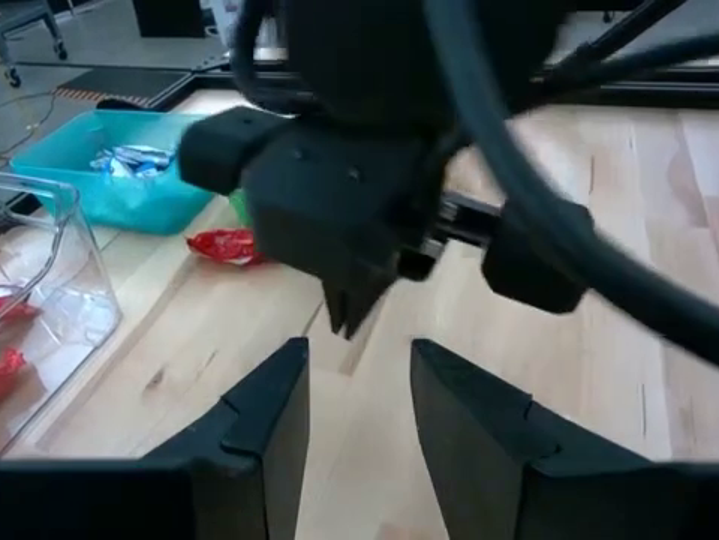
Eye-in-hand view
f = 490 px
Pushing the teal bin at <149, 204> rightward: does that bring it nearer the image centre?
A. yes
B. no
A.
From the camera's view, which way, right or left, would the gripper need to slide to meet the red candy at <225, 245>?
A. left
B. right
A.
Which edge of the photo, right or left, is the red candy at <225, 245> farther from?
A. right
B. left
A.
